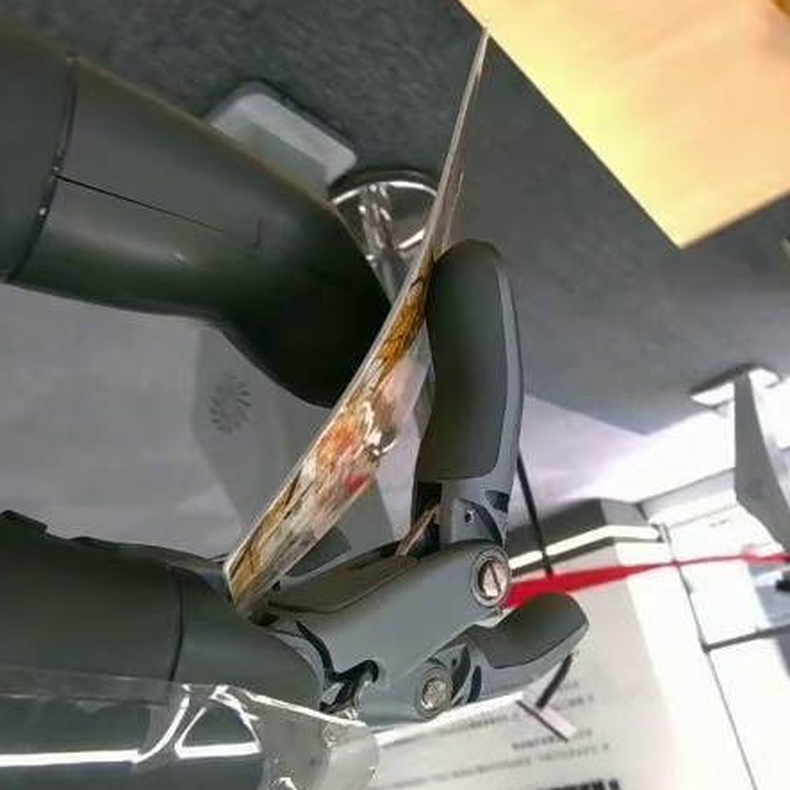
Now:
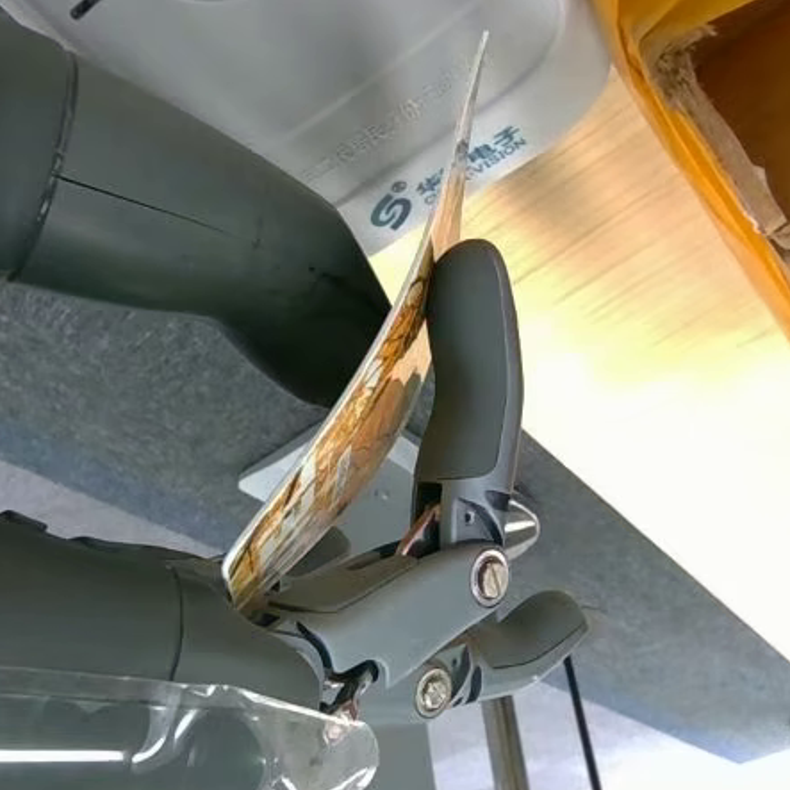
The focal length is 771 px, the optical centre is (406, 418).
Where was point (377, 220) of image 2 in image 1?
out of view
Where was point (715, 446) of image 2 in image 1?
out of view
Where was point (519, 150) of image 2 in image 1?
out of view
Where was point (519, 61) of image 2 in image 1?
out of view
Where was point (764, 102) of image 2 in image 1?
out of view
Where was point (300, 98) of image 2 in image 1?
out of view
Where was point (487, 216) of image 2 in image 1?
out of view
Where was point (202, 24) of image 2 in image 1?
out of view
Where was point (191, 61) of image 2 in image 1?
out of view
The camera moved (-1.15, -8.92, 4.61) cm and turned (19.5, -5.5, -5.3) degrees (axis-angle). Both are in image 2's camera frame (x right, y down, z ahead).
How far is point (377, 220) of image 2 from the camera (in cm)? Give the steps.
In image 1: out of view, so can't triangulate
Estimated depth: about 17.4 cm
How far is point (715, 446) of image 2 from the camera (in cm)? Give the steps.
In image 1: out of view, so can't triangulate
Estimated depth: about 30.6 cm
